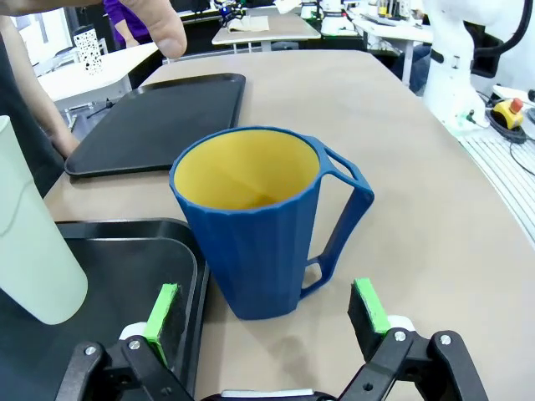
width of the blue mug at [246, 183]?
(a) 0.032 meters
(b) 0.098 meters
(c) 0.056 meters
(b)
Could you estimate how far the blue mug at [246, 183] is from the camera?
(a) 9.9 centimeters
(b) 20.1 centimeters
(b)
